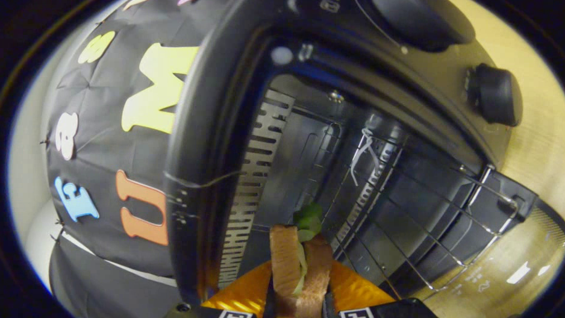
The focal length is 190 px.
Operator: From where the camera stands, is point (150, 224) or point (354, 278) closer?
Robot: The nearer to the camera, of point (150, 224) and point (354, 278), is point (354, 278).
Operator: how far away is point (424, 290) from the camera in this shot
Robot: Relative to the camera, point (424, 290) sits at a depth of 9.8 cm.
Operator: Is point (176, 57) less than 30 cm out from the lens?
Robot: no
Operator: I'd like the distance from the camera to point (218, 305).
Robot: The camera depth at point (218, 305) is 6.4 cm.
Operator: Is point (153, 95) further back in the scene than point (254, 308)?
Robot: yes
